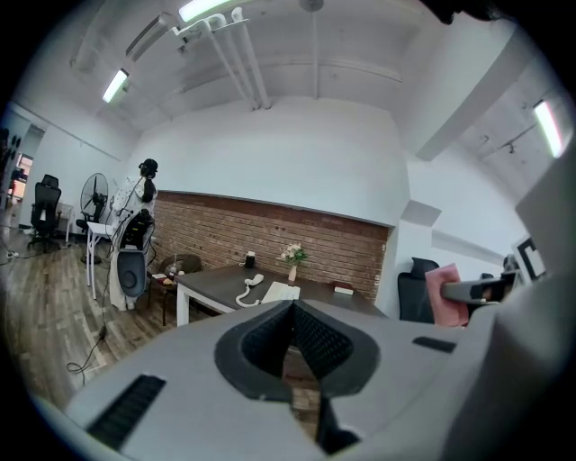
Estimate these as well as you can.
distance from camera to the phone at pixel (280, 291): 0.7 m
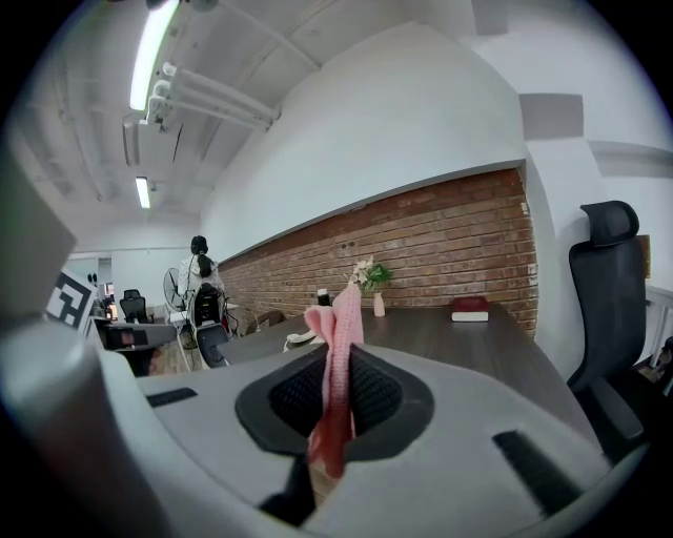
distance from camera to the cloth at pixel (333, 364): 0.1 m
